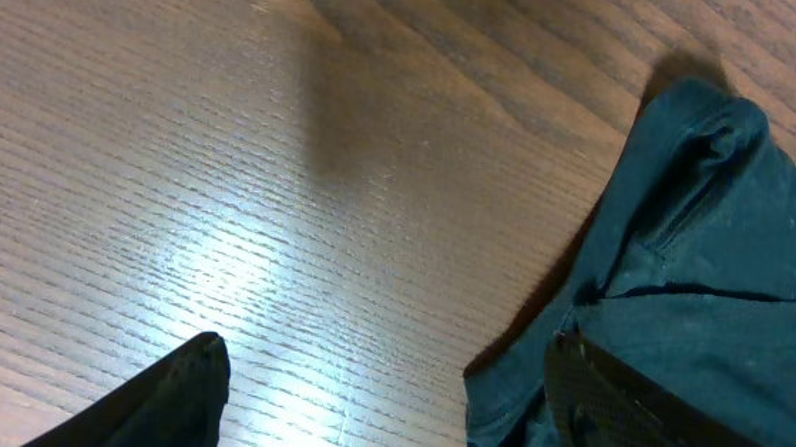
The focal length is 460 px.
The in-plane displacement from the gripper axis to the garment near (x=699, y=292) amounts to 5.6in to the right and 2.4in down.
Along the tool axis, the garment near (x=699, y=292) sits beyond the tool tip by 3.8in.
